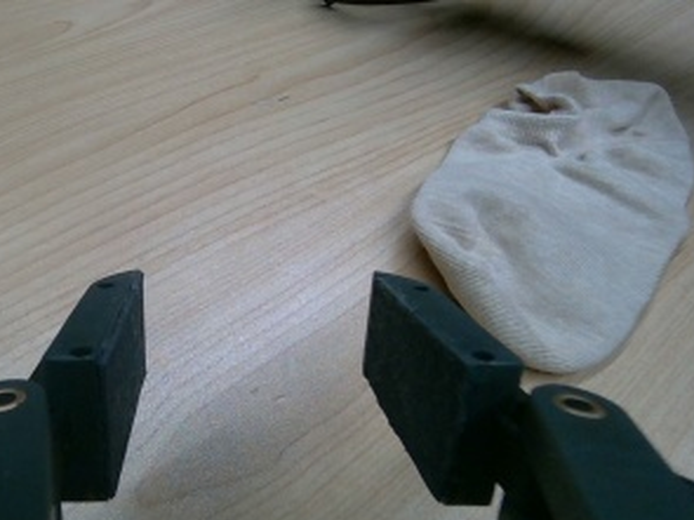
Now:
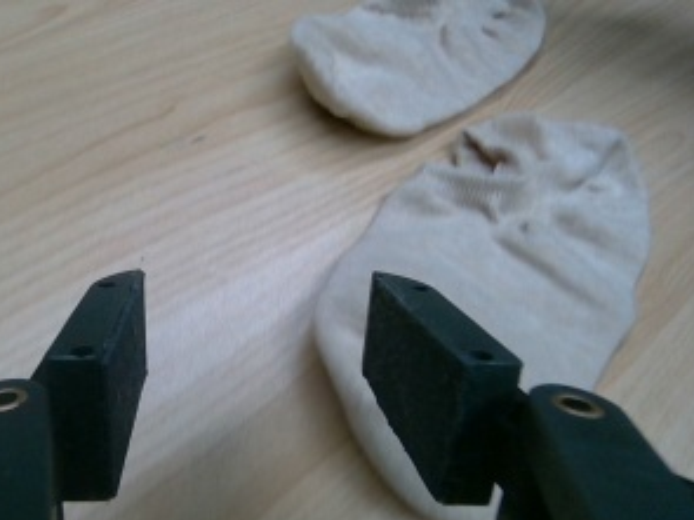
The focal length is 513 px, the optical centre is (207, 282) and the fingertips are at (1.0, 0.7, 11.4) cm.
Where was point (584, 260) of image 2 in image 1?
[639, 181]
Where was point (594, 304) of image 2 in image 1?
[651, 215]
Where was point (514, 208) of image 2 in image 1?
[569, 145]
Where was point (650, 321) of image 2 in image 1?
out of view
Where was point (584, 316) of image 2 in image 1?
[644, 224]
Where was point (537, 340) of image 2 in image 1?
[604, 242]
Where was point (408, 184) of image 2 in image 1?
[473, 128]
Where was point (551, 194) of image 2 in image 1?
[601, 136]
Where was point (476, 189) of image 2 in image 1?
[535, 128]
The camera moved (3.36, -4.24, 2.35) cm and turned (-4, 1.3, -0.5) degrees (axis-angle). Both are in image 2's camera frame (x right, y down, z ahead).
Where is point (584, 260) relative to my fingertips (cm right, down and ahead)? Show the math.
In image 1: (639, 181)
Lens distortion: small
With the camera's turn undone = (639, 181) rotated by (4, -1.3, 0.5) degrees = (627, 149)
Disparity in y = 149 − 260 = -111 px
Pixels from centre = 149 − 282 = -133 px
Depth = (focal length × move down − pixels from centre × move ahead) / disparity = (513 × (-4.24) − (-133) × 2.35) / (-111) = (-2175.12 − (-312.55)) / (-111) = -1862.57 / (-111) = 16.8 cm
Right of the camera ≈ 12.5 cm
Down from the camera ≈ -0.8 cm
Offset = (right, down, depth) − fingertips = (12.5, -0.8, 16.8) − (1.0, 0.7, 11.4) = (11.5, -1.5, 5.4) cm
Would the fingertips close on that exact spot? no
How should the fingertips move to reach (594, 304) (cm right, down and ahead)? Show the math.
In image 1: (651, 215)
Lens distortion: small
With the camera's turn undone = (651, 215) rotated by (4, -1.3, 0.5) degrees = (637, 184)
Disparity in y = 184 − 304 = -120 px
Pixels from centre = 184 − 282 = -98 px
Depth = (focal length × move down − pixels from centre × move ahead) / disparity = (513 × (-4.24) − (-98) × 2.35) / (-120) = (-2175.12 − (-230.3)) / (-120) = -1944.82 / (-120) = 16.2 cm
Right of the camera ≈ 12.4 cm
Down from the camera ≈ 0.7 cm
Offset = (right, down, depth) − fingertips = (12.4, 0.7, 16.2) − (1.0, 0.7, 11.4) = (11.4, 0.0, 4.8) cm
Would the fingertips close on that exact spot? no
